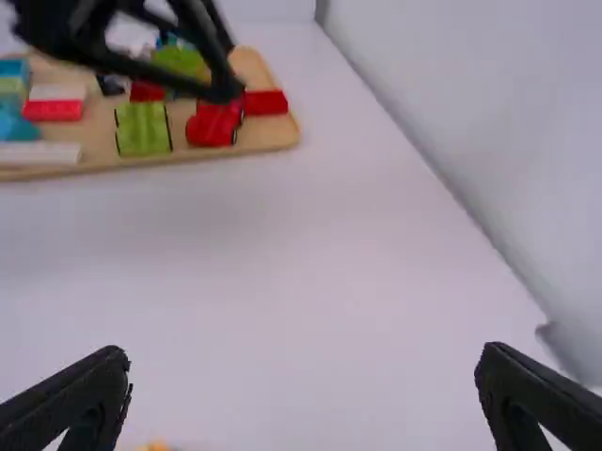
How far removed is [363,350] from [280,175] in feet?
0.779

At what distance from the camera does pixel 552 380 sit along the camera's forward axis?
7.0 centimetres

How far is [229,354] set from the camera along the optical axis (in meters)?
0.317

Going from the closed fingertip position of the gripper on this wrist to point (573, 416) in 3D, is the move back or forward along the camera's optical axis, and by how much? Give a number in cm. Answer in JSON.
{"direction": "back", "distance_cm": 3.2}

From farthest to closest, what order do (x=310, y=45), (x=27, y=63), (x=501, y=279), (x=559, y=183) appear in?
(x=310, y=45) → (x=27, y=63) → (x=501, y=279) → (x=559, y=183)

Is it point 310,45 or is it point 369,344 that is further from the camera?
point 310,45

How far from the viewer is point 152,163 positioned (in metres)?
0.441

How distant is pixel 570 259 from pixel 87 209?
511 mm

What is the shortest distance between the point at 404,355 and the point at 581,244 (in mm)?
216

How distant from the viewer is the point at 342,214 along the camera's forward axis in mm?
440

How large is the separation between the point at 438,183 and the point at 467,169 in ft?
0.135

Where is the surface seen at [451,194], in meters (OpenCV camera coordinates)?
(0.201, -0.047, 0.495)

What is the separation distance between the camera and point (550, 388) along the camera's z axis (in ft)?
0.222

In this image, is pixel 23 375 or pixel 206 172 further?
pixel 206 172

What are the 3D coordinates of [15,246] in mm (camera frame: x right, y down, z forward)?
(-274, 16, 349)

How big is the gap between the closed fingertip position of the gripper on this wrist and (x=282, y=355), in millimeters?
241

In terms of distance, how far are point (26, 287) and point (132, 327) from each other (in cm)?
10.4

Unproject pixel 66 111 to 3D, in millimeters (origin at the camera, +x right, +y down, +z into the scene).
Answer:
(-297, -150, 460)

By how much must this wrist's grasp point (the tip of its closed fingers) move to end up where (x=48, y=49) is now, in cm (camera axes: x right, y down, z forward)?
(-10.5, -10.9, 5.6)

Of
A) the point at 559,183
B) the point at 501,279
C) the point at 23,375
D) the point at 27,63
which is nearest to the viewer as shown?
the point at 23,375

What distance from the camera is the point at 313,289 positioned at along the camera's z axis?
37.0cm

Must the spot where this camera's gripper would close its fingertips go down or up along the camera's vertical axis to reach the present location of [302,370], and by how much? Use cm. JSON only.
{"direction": "down", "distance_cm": 8.7}

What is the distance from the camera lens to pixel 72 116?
0.461 m

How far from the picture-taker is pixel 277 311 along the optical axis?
34.9 centimetres

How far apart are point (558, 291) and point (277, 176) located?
1.133ft

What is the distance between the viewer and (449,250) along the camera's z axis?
43.1cm

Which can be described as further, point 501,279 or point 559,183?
point 501,279
